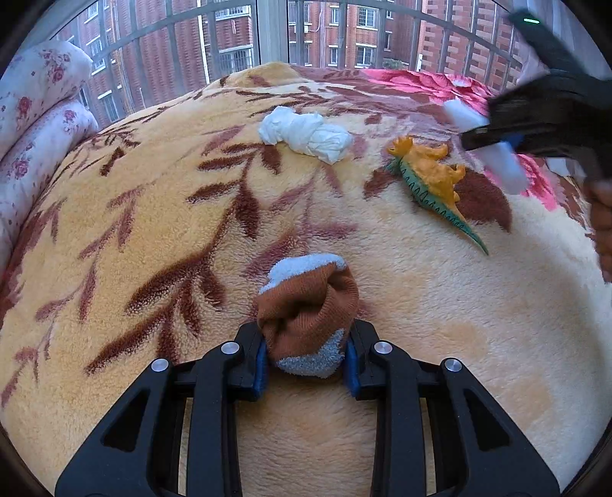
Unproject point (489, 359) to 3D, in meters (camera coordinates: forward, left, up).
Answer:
(0.081, -0.091, -0.056)

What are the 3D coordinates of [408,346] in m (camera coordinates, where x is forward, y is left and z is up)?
(0.095, -0.047, -0.045)

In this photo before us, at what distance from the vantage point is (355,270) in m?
0.13

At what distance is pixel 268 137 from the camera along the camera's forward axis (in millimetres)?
190

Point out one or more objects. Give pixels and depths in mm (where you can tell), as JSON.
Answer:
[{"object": "flowered pillow", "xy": [38, 114]}, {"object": "fleecy yellow blanket", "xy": [477, 325], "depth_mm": 98}, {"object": "barred window", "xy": [267, 34]}, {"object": "crumpled white tissue", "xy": [306, 133], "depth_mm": 172}, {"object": "white foam strip", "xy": [507, 169]}]

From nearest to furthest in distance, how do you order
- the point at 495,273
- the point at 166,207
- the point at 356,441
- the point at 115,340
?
the point at 356,441 → the point at 115,340 → the point at 495,273 → the point at 166,207

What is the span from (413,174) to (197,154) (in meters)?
0.19

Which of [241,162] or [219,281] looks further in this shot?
[241,162]

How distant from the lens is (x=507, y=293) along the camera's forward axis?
112 millimetres

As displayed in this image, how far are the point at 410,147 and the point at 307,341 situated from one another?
170 mm

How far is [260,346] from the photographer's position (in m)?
0.08

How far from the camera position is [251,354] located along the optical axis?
77 millimetres

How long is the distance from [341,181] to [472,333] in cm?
14.0

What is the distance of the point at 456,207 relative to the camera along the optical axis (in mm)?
170

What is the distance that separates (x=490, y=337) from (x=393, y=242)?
8.6cm

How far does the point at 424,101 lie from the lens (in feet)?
1.09

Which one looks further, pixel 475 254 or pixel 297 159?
pixel 297 159

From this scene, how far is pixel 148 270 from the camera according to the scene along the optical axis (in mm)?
120
